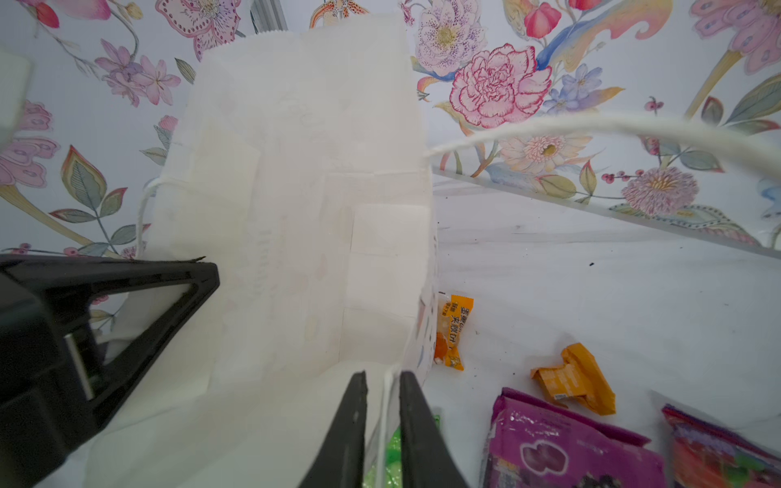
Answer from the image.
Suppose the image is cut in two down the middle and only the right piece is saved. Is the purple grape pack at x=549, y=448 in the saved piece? yes
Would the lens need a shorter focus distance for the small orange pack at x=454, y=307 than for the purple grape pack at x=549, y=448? no
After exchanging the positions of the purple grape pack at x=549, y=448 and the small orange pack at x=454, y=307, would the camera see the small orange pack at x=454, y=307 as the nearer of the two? yes
